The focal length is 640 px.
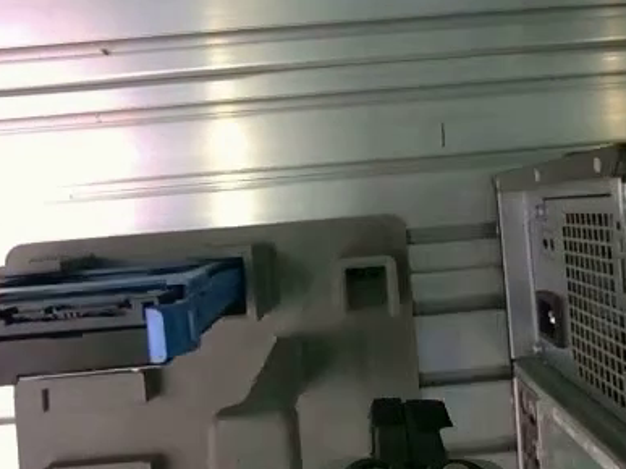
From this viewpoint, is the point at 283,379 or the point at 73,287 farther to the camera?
the point at 283,379

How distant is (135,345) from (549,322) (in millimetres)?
202

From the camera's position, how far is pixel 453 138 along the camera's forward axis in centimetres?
35.1

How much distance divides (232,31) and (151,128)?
7.1cm

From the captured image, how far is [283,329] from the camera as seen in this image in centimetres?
35.5

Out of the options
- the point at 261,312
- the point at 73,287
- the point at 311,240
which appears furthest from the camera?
the point at 311,240

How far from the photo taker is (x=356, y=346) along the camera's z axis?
354 mm

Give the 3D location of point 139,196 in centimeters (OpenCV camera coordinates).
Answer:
(-9.5, -2.2, 36.4)

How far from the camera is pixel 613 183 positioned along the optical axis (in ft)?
0.619

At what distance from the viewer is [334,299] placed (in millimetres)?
353

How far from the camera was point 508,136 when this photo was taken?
0.350 meters

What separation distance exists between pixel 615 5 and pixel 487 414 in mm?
242

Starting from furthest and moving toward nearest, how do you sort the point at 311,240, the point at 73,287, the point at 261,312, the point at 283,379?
the point at 311,240, the point at 261,312, the point at 283,379, the point at 73,287

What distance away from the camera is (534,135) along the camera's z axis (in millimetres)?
349

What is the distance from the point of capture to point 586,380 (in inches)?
10.81

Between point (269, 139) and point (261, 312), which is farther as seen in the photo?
point (269, 139)

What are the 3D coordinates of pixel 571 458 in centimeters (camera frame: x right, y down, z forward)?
(10.8, 9.4, 26.7)

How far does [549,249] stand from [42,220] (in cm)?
27.2

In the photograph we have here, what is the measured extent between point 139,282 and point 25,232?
0.518 feet

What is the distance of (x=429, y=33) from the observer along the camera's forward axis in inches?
13.78

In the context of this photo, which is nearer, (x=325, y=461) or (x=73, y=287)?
(x=73, y=287)

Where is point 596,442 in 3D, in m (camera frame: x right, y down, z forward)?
(0.102, 0.075, 0.228)

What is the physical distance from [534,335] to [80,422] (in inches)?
9.73
